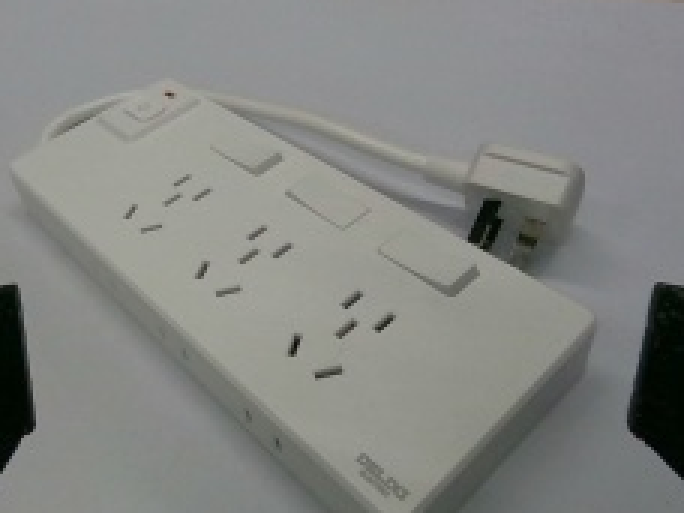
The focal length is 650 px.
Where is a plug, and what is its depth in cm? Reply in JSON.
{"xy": [523, 184], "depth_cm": 21.0}
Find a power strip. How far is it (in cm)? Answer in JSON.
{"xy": [388, 352], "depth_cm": 18.0}
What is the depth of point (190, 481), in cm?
18.8
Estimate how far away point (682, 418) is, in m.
0.085
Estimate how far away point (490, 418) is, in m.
0.163
